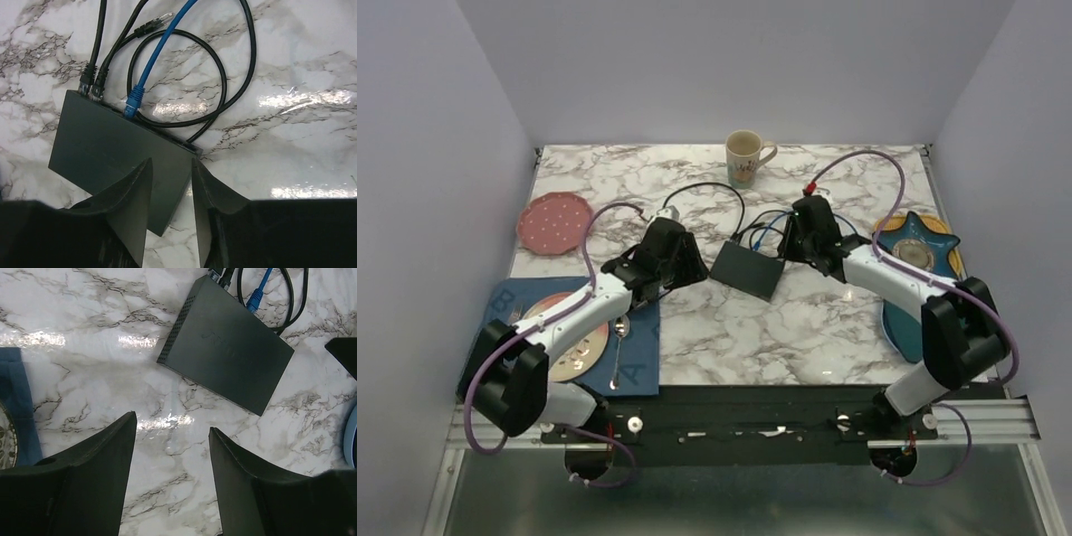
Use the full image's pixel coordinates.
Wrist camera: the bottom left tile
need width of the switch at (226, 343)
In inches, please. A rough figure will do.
4 in.
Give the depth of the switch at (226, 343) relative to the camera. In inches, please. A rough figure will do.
10 in.
